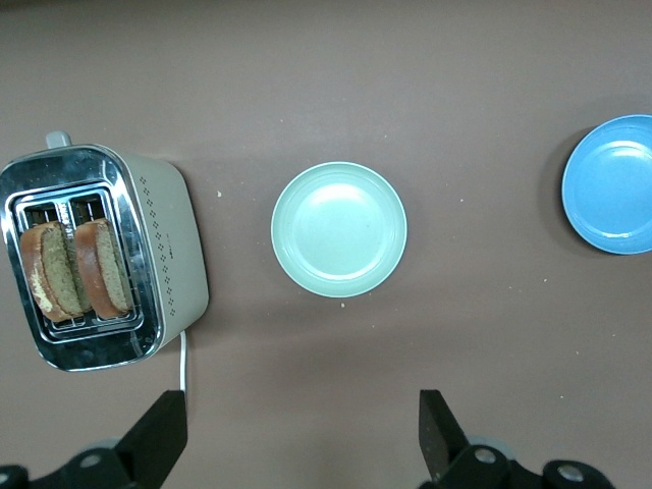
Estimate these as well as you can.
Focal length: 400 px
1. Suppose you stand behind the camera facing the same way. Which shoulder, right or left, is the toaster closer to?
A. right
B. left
B. left
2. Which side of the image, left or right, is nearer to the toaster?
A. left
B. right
A. left
